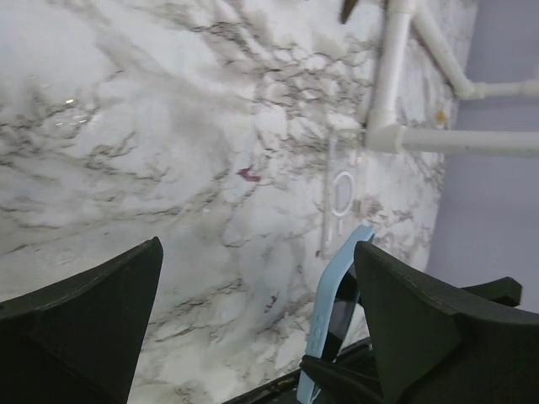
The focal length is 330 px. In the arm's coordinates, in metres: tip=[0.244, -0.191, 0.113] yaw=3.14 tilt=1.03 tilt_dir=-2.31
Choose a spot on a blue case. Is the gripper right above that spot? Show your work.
Blue case: at (330, 303)
Spot straight below the gripper: (146, 215)
Offset right in the picture ≈ 0.058 m
Offset up in the picture ≈ -0.048 m
Picture right, in the arm's axes = (cos(yaw), sin(yaw)) = (cos(3.14), sin(3.14)) = (-1.000, 0.002)
Picture up, in the arm's axes = (-sin(yaw), cos(yaw)) = (-0.002, -1.000)
Move = offset right × picture right + offset up × picture up = 0.058 × (-1.000, 0.002) + (-0.048) × (-0.002, -1.000) = (-0.058, 0.048) m
New position = tip + move = (0.244, -0.191) + (-0.058, 0.048) = (0.186, -0.143) m
Length of the move = √((-0.058)² + 0.048²) = 0.075 m
Lined up (within 0.02 m)? 0.075 ≥ 0.02, so no
